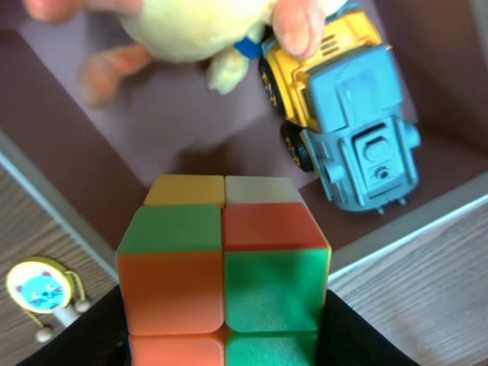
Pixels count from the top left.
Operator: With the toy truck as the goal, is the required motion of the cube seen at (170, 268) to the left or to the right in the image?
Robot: right
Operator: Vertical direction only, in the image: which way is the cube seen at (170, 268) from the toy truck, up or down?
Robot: down
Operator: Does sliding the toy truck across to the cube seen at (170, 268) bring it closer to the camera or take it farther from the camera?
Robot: closer
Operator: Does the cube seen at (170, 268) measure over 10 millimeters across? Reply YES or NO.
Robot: YES
